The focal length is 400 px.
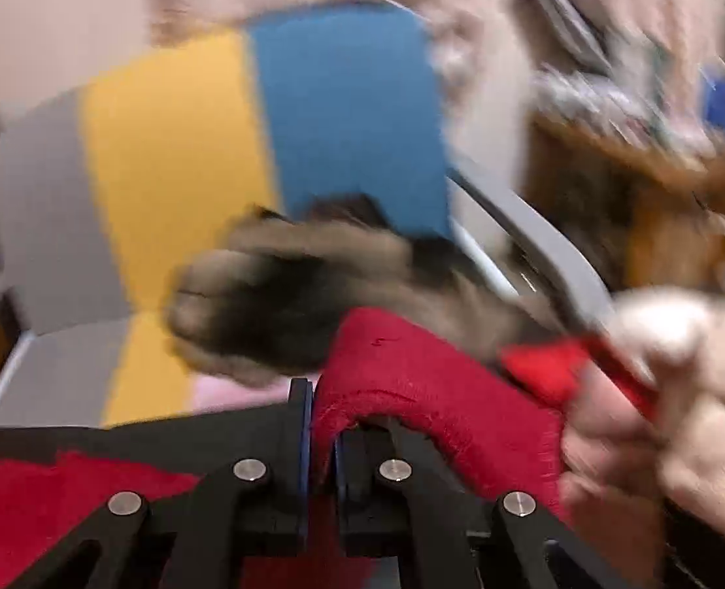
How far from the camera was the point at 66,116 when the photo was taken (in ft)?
2.155

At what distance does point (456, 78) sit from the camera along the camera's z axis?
35.56 inches

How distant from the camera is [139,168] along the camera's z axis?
0.721 m

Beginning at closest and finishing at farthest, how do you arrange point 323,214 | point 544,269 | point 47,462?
point 47,462 → point 544,269 → point 323,214

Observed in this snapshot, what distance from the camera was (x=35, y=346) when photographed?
80.3cm

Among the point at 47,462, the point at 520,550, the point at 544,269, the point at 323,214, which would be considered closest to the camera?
the point at 520,550

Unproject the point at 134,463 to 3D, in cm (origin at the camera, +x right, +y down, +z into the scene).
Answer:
(-22.1, 17.2, 32.7)

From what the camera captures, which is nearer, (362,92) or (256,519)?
(256,519)

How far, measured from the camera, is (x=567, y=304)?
50.7cm

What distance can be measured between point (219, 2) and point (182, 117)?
0.287 metres

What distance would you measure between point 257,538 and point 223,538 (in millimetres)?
10

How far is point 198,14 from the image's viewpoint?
0.680m

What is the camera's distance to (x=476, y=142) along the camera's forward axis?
3.637 ft

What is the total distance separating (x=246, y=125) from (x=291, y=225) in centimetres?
25.8

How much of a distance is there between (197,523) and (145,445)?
36.7 cm

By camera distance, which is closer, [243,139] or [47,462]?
[47,462]

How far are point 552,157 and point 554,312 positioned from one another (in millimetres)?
870

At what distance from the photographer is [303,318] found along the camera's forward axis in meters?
0.542

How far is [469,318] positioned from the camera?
1.838 ft

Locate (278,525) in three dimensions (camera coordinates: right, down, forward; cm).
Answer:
(-1.5, 4.6, 6.9)

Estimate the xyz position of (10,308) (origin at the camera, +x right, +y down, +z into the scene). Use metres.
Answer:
(-1.025, 0.054, 0.847)

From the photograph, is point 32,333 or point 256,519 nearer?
point 256,519

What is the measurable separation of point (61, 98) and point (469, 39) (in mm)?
1004
